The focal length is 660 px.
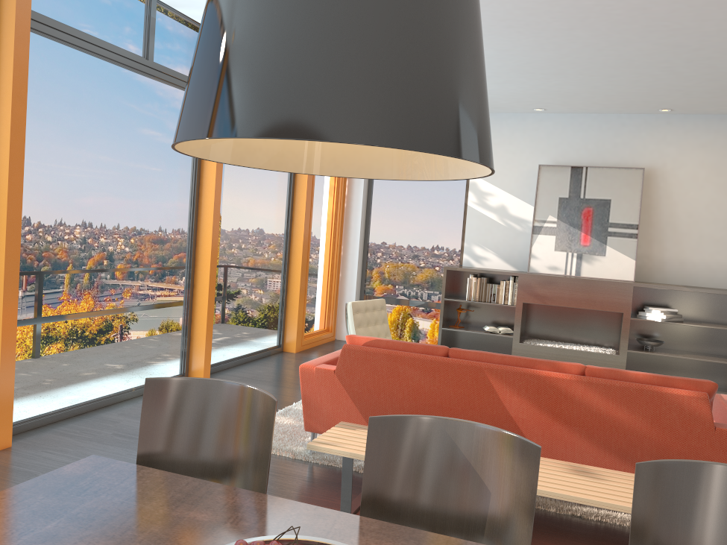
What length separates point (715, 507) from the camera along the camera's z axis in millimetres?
1671

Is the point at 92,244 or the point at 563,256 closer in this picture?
the point at 92,244

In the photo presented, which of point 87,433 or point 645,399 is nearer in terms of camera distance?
point 645,399

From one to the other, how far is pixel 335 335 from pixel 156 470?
7.21 metres

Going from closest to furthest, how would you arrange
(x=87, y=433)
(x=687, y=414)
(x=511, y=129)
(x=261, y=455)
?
(x=261, y=455) < (x=687, y=414) < (x=87, y=433) < (x=511, y=129)

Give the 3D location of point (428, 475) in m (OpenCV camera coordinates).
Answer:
(0.19, 0.58, 1.90)

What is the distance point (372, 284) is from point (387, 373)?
17.2 feet

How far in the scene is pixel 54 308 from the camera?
15.1 ft

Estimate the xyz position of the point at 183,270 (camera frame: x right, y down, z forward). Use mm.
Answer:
(-1628, -20, 5977)

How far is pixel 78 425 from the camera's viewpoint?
4616 millimetres

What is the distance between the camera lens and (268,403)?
2.03 metres

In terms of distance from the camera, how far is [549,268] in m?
7.94

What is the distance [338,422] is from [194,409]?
2084 mm

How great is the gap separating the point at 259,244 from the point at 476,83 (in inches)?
250

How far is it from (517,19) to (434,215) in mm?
4112

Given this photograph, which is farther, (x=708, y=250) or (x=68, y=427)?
(x=708, y=250)

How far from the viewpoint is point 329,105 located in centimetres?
91

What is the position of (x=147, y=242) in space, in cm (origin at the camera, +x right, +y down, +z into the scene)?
(-179, -25, 546)

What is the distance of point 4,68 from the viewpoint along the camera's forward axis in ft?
12.8

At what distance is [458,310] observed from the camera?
26.8 feet

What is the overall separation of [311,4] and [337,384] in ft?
10.9

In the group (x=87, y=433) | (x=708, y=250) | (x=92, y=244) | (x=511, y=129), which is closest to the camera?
(x=87, y=433)

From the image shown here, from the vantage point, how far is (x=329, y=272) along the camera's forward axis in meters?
8.93
